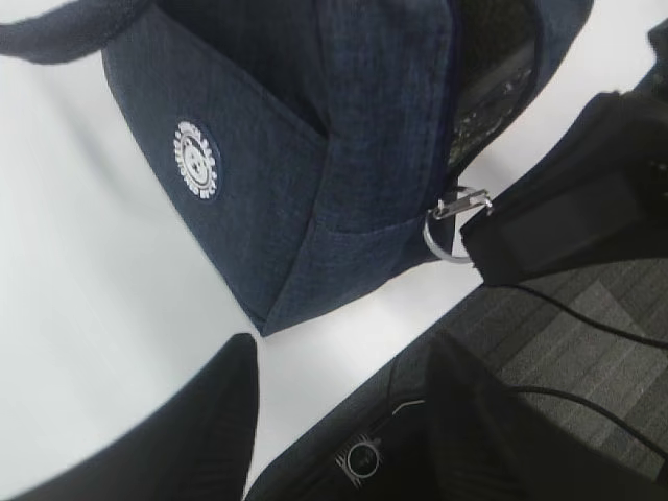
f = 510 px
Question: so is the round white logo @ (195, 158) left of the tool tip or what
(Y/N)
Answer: Y

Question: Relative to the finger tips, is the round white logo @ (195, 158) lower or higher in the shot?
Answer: higher

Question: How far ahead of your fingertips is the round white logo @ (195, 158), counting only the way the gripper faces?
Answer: around 12.9 cm

